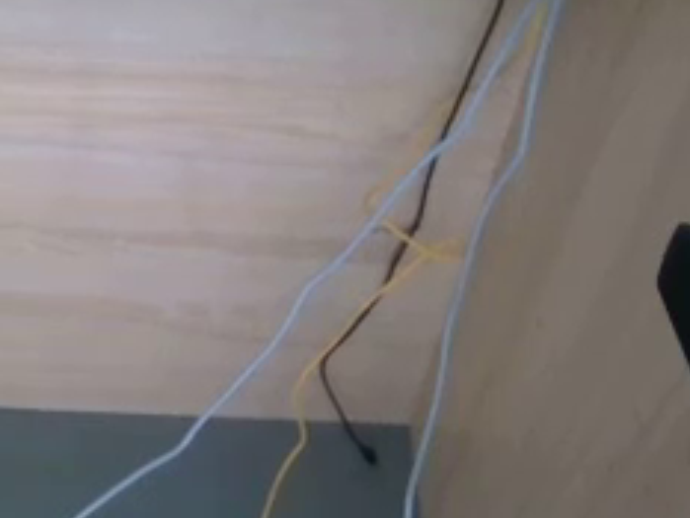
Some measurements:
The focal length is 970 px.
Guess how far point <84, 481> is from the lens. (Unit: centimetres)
The depth is 120.6 centimetres.
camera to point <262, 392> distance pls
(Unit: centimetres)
Looks like 126.8 centimetres.
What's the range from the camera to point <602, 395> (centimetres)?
Close to 77.6 centimetres.
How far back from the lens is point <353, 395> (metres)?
Close to 1.277 metres.
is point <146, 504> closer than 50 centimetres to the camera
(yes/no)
no
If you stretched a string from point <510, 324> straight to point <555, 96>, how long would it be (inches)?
It comes to 8.7 inches.
